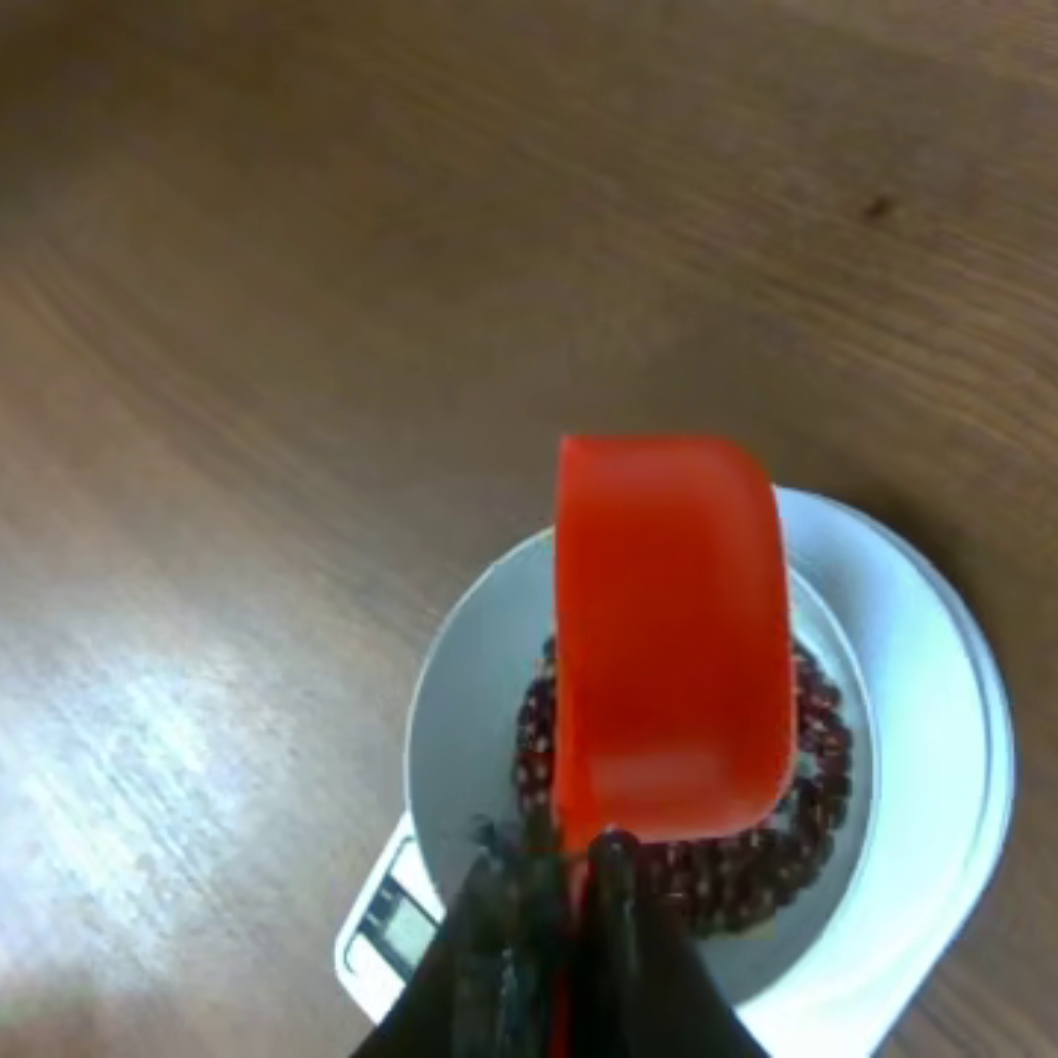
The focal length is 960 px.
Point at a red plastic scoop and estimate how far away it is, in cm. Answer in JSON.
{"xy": [677, 721], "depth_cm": 11.1}
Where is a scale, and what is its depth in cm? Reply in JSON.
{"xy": [833, 1003], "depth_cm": 24.9}
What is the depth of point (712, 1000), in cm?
6.2
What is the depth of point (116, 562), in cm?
44.7
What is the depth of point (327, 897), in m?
0.353
